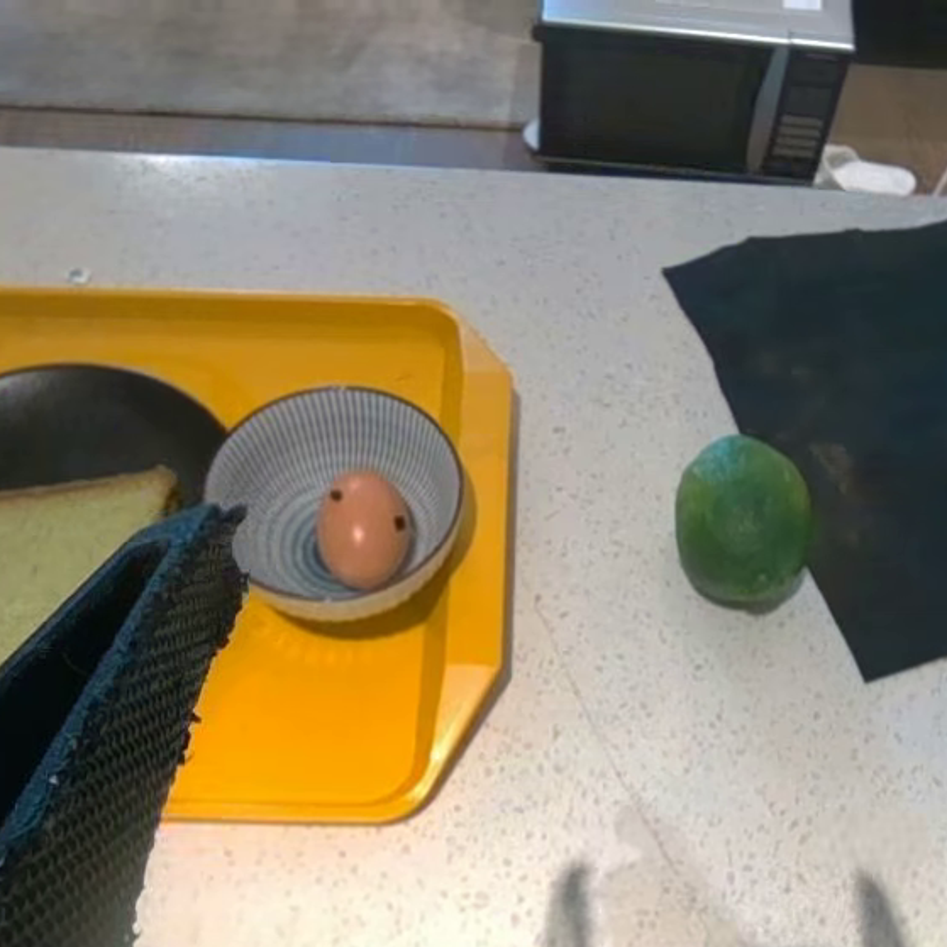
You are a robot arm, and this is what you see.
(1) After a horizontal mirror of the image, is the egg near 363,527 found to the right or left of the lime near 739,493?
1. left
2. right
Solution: 2. right
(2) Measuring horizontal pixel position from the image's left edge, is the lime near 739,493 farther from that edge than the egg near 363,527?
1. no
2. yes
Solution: 2. yes
